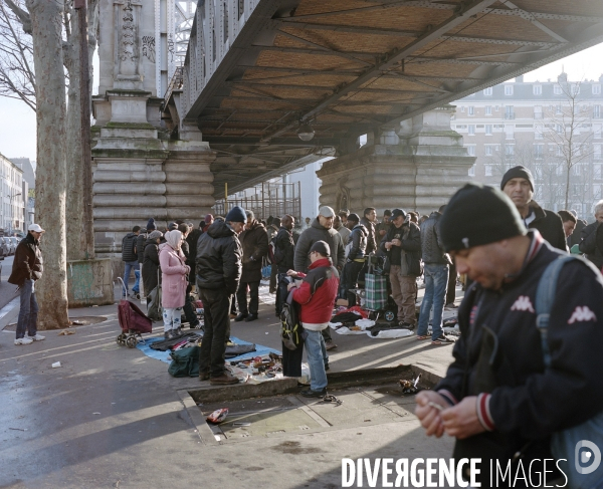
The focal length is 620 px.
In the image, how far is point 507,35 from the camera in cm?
1198

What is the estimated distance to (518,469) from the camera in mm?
2170

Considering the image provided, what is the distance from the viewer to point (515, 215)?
2117mm

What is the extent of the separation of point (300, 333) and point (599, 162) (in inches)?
3259

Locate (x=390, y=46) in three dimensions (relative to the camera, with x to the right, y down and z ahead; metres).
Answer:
(1.84, -4.09, 12.71)

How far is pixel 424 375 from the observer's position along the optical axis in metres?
7.64

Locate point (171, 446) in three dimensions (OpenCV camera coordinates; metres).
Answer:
(-1.12, 1.74, 5.29)

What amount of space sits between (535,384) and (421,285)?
16.7 meters

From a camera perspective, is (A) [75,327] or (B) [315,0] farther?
(A) [75,327]

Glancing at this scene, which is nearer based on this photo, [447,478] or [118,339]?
[447,478]

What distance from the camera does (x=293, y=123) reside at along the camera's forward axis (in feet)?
68.2

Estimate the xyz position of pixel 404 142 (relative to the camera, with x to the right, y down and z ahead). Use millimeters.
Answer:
(3787, -3769, 22625)

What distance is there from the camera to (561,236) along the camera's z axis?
16.0ft

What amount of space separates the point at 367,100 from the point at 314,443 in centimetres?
1465

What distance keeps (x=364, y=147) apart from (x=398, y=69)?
8529mm

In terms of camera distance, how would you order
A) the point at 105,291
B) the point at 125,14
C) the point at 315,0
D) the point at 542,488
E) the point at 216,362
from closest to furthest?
1. the point at 542,488
2. the point at 216,362
3. the point at 315,0
4. the point at 105,291
5. the point at 125,14

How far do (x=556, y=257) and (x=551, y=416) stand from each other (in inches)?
21.2

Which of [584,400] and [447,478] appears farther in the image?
[447,478]

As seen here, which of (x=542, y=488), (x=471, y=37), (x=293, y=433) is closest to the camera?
(x=542, y=488)

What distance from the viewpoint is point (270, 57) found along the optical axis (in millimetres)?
13422

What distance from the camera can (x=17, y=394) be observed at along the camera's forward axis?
7.16m

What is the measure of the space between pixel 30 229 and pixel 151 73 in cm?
1451

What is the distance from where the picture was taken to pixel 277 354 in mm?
8781
